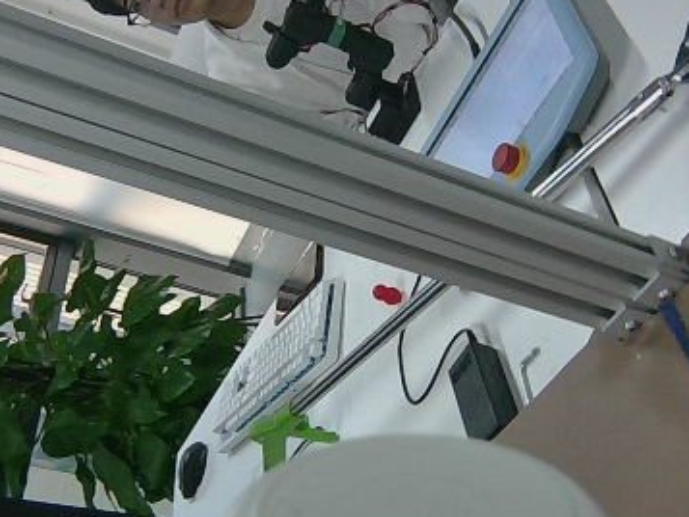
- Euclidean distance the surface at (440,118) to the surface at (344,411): 15.2 inches
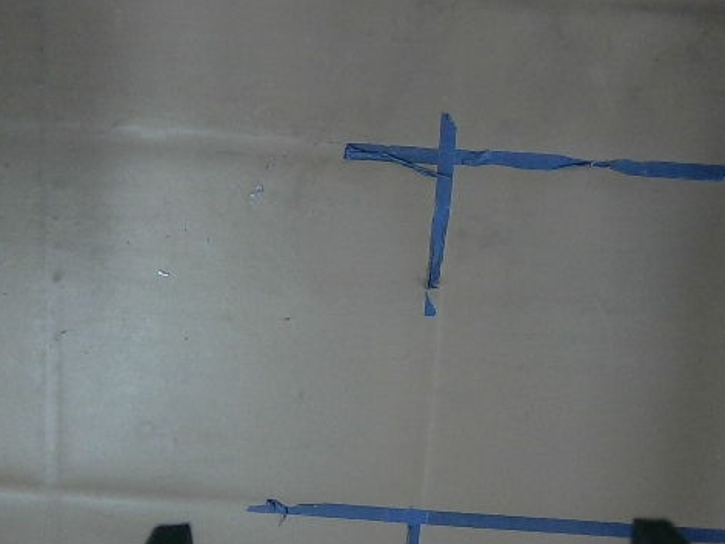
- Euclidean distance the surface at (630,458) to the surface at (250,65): 14.0 inches
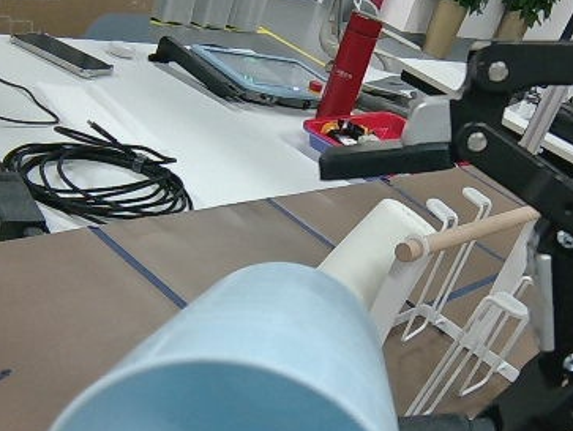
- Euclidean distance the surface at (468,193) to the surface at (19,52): 35.1 inches
